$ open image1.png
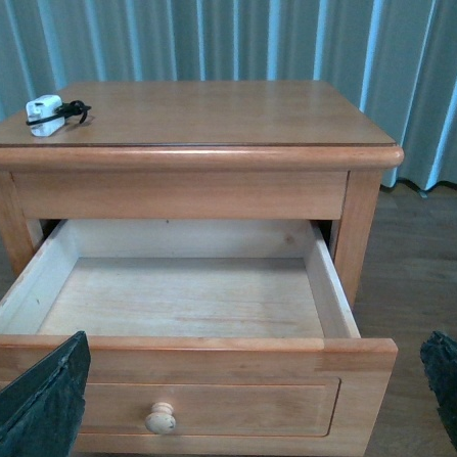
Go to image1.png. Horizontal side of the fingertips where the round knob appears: left
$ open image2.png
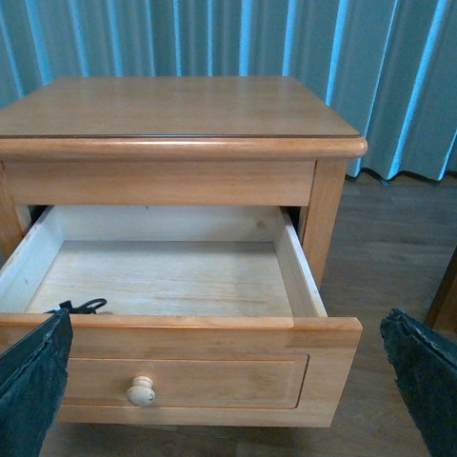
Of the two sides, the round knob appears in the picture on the left.
